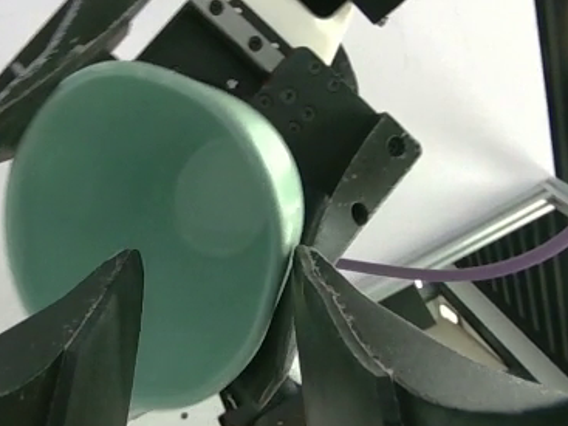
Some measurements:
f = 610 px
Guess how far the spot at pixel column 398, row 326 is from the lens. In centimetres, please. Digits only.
9.8
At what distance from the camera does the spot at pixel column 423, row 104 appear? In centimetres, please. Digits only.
86.2
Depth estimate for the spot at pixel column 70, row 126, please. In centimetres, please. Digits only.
16.5
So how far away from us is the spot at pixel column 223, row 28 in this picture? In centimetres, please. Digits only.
23.0
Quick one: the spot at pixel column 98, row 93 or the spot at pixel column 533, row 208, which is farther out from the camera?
spot at pixel column 533, row 208
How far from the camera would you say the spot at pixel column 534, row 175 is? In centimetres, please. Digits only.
101.7
